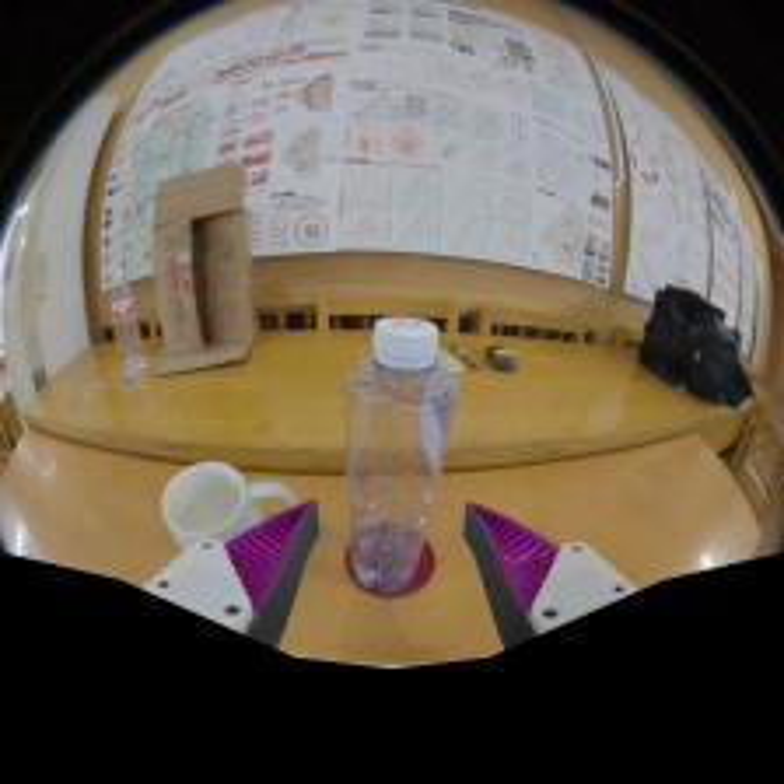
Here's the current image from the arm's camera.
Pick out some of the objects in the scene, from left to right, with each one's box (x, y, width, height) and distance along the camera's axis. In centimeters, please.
- cardboard box: [154, 164, 105, 210], 49.2 cm
- white mug: [161, 462, 137, 88], 23.7 cm
- clear plastic bottle: [346, 318, 112, 277], 14.4 cm
- dark red coaster: [346, 539, 88, 59], 25.7 cm

